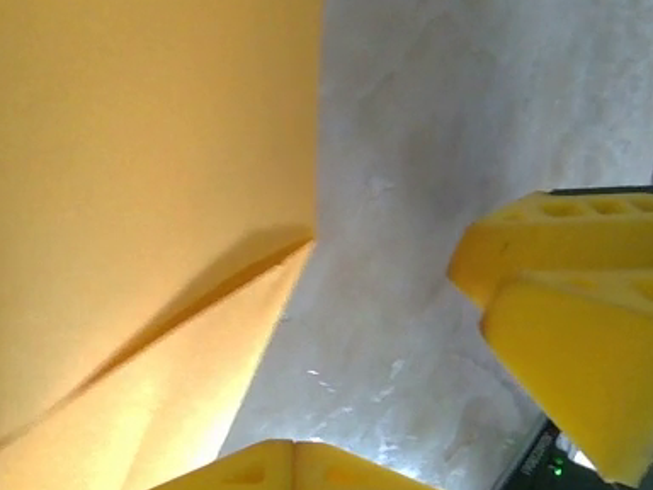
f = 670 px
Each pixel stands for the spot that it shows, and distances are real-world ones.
Going straight from the spot at pixel (320,361) to the spot at pixel (546,489) covers 291 mm.
The spot at pixel (232,288) lies at a distance from the spot at pixel (374,468) of about 65 mm.
The estimated distance from the spot at pixel (36,381) to the spot at pixel (522,206) is 121 mm.
The camera sees the spot at pixel (36,381) at a depth of 100 mm.
